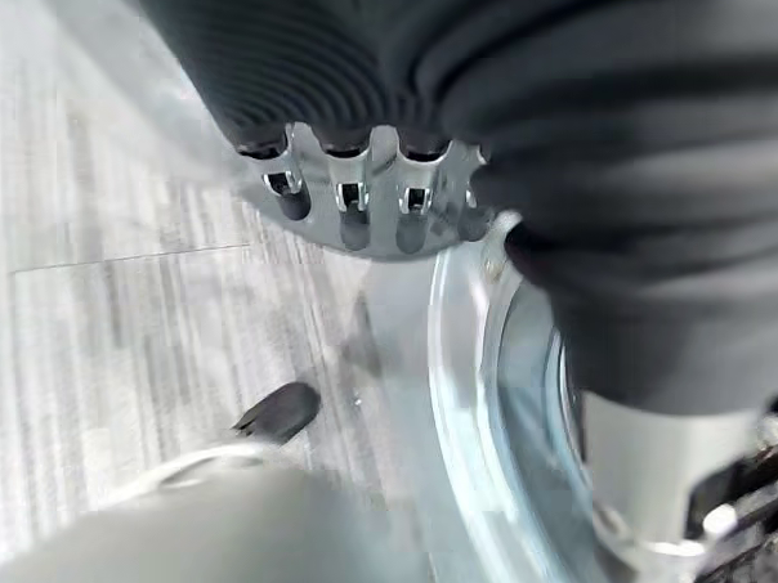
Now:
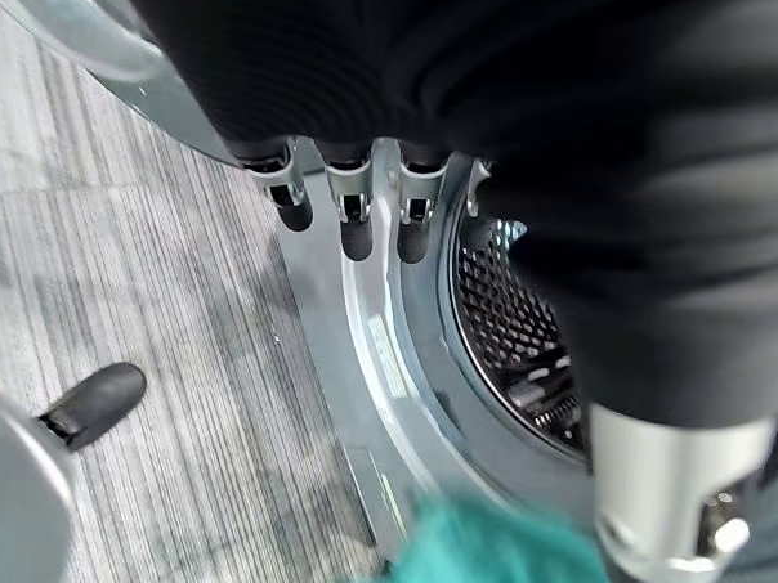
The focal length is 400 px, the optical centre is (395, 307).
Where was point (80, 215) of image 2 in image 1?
[187, 278]
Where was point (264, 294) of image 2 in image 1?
[349, 354]
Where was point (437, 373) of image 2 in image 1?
[538, 498]
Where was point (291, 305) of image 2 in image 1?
[375, 368]
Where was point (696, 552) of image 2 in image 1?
on the gripper
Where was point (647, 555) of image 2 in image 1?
on the gripper
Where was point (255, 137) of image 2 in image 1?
on the gripper
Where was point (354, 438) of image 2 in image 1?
[436, 529]
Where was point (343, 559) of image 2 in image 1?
out of view
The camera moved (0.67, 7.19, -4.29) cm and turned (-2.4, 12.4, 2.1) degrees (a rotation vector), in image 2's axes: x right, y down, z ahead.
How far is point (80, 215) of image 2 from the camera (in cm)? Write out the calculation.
Match in image 1: (187, 278)
Lens distortion: small
Without the rotation = (187, 278) rotated by (2.4, -12.4, -2.1) degrees = (58, 266)
Shift in y = 266 − 215 = 51 px
Pixels from centre = 266 − 307 = -41 px
Depth = (focal length × move down − pixels from centre × move ahead) / shift = (400 × 7.19 − (-41) × (-4.29)) / 51 = (2876 − 175.89) / 51 = 2700.11 / 51 = 52.9 cm
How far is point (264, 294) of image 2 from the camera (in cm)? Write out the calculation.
Match in image 1: (349, 354)
Lens distortion: small
Without the rotation = (349, 354) rotated by (2.4, -12.4, -2.1) degrees = (260, 342)
Shift in y = 342 − 294 = 48 px
Pixels from centre = 342 − 307 = 35 px
Depth = (focal length × move down − pixels from centre × move ahead) / shift = (400 × 7.19 − 35 × (-4.29)) / 48 = (2876 − (-150.15)) / 48 = 3026.15 / 48 = 63.0 cm
